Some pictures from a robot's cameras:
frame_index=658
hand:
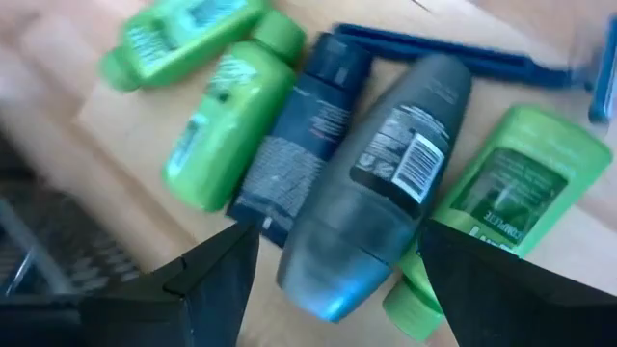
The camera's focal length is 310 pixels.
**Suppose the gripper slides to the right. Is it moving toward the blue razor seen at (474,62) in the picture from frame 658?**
yes

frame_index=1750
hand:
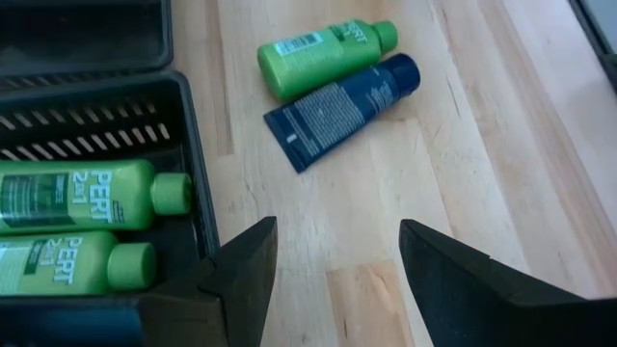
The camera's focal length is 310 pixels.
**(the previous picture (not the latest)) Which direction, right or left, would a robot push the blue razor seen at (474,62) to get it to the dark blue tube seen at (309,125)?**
left

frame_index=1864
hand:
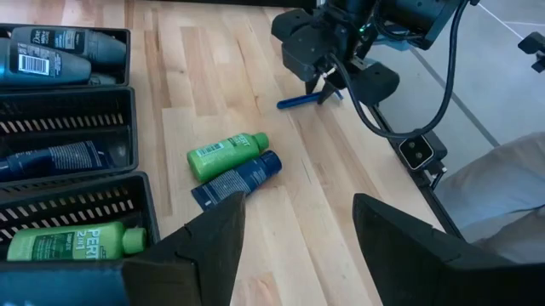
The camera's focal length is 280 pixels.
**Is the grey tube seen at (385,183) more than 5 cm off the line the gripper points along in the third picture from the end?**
no

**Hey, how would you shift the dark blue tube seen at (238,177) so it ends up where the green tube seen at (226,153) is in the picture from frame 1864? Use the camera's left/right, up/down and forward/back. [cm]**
1 cm left; 3 cm up; 0 cm forward

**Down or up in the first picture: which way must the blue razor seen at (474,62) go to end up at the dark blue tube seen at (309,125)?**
down

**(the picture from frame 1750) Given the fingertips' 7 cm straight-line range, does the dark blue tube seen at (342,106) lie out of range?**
yes

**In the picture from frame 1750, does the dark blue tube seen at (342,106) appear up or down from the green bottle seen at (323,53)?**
down

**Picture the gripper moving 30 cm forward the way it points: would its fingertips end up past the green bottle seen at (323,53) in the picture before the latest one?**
yes

